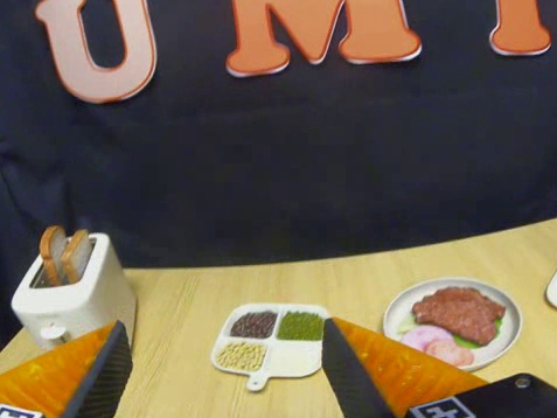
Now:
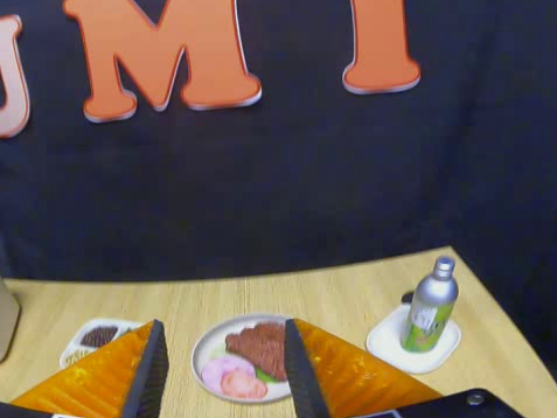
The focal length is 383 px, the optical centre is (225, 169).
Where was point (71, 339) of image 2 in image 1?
[219, 329]
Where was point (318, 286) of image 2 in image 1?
[476, 252]
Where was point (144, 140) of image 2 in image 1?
[289, 100]
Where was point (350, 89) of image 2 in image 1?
[497, 50]
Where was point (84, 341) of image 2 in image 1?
[233, 331]
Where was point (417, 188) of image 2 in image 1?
[547, 154]
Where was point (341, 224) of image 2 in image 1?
[483, 193]
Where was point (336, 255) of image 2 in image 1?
[474, 226]
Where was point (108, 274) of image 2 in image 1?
[226, 259]
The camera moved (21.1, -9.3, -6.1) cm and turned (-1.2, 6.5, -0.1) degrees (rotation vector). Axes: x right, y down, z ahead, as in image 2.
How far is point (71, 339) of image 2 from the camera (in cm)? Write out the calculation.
Same point in image 1: (219, 329)
Lens distortion: too large to triangulate
Estimated depth ≈ 59.8 cm
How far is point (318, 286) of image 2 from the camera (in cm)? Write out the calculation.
Same point in image 1: (476, 252)
Lens distortion: too large to triangulate
Estimated depth ≈ 69.2 cm
